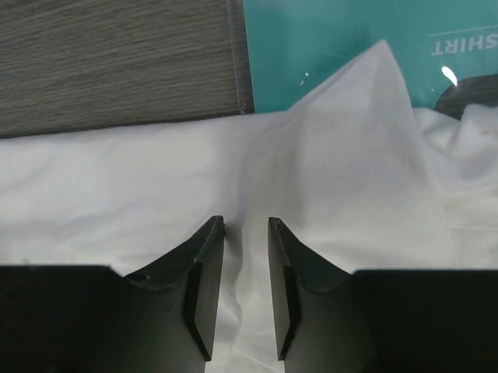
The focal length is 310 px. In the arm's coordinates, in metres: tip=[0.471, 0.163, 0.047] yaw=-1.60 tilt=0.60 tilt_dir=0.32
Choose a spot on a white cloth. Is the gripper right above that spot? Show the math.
White cloth: at (377, 188)
Where the gripper would land: (253, 208)
Error right in the picture ≈ 0.062 m
Error up in the picture ≈ 0.018 m
Picture right, in the arm's axes = (cos(yaw), sin(yaw)) = (cos(-1.60), sin(-1.60)) = (-0.029, -1.000)
Picture up, in the arm's axes = (-sin(yaw), cos(yaw)) = (1.000, -0.029)
Move = error right × picture right + error up × picture up = 0.062 × (-0.029, -1.000) + 0.018 × (1.000, -0.029) = (0.016, -0.063) m
New position = tip + move = (0.471, 0.163) + (0.016, -0.063) = (0.487, 0.100) m
Distance to move = √(0.016² + (-0.063)²) = 0.065 m
Lined up (within 0.02 m)? 0.065 ≥ 0.02, so no
